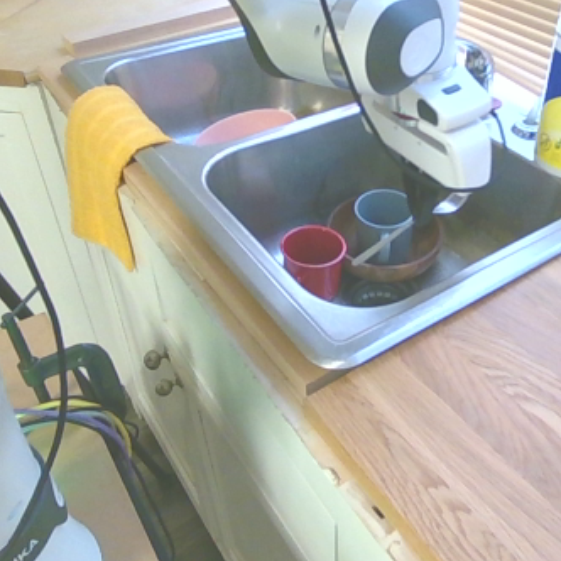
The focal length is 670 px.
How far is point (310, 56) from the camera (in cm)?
60.9
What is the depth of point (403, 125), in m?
0.758
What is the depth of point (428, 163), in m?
0.739
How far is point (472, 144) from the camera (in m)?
0.675
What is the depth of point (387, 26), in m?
0.567
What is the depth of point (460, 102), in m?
0.667
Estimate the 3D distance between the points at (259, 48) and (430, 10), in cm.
16.6
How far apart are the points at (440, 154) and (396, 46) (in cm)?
17.1
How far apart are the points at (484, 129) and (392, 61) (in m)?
0.153
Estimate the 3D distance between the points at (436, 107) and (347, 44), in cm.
13.0
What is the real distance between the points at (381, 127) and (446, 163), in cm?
12.9
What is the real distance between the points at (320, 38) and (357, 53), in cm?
4.2
